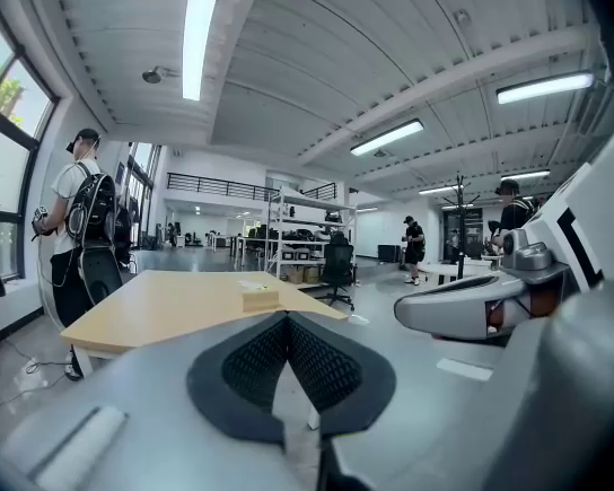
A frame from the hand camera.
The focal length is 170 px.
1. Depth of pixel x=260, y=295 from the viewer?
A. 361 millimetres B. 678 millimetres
B.
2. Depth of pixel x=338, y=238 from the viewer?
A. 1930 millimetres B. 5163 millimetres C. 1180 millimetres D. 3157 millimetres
D.
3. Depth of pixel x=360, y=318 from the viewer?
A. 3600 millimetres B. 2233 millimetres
B.
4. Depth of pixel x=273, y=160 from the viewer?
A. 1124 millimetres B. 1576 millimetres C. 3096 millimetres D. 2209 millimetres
C.
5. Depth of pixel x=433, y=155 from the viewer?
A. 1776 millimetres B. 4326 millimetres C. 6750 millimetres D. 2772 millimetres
D.
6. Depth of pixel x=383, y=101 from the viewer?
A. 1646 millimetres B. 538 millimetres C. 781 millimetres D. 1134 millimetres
A.
